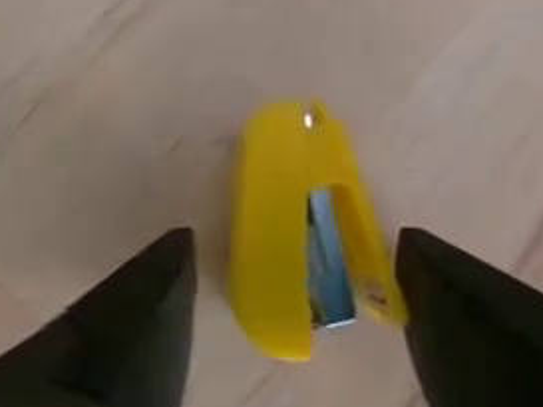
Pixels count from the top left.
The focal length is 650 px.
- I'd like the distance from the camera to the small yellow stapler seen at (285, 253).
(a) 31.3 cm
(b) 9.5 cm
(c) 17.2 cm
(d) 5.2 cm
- (b) 9.5 cm
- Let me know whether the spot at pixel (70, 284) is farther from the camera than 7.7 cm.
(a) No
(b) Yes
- (b) Yes
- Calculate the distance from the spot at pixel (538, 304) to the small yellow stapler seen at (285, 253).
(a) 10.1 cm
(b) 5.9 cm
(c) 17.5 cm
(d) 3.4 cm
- (d) 3.4 cm
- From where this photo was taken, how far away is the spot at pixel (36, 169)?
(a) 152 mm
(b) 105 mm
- (b) 105 mm
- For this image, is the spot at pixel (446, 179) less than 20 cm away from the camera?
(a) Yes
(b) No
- (a) Yes
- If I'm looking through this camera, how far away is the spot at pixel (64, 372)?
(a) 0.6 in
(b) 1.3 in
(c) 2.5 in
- (c) 2.5 in
